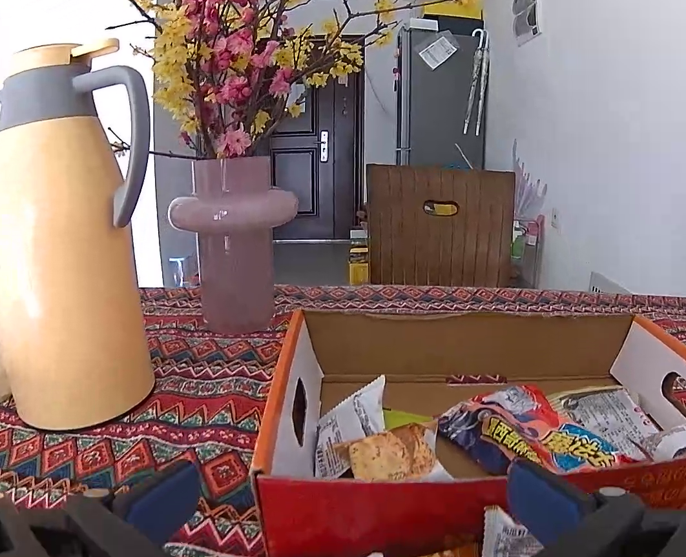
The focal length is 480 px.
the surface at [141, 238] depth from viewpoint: 270.5 centimetres.
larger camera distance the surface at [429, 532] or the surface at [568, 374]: The surface at [568, 374].
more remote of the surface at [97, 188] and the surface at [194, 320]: The surface at [194, 320].
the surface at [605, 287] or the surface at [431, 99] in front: The surface at [605, 287].
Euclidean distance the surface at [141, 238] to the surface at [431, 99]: 198.4 centimetres.
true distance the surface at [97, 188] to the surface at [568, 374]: 44.3 centimetres.
